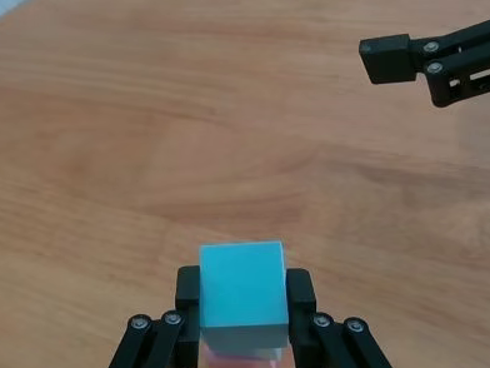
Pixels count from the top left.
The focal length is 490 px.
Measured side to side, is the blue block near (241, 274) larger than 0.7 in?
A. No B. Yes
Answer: B
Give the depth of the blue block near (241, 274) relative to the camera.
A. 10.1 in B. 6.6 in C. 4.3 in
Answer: B
